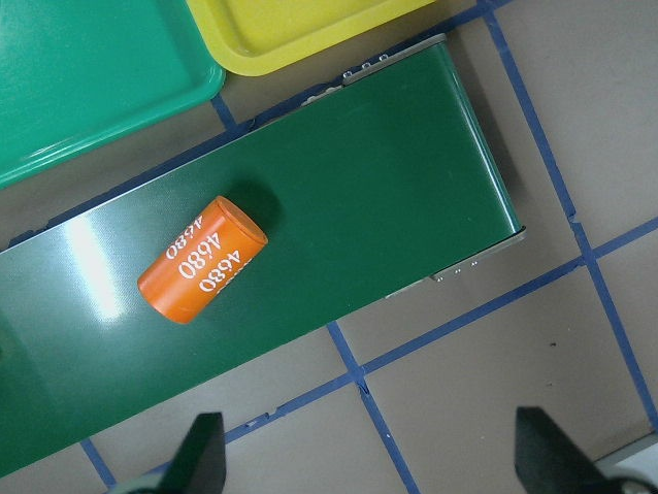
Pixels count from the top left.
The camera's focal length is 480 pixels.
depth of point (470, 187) 35.3cm
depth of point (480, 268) 43.4cm
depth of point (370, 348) 43.8cm
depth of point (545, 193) 42.9cm
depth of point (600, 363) 45.3cm
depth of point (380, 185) 35.0cm
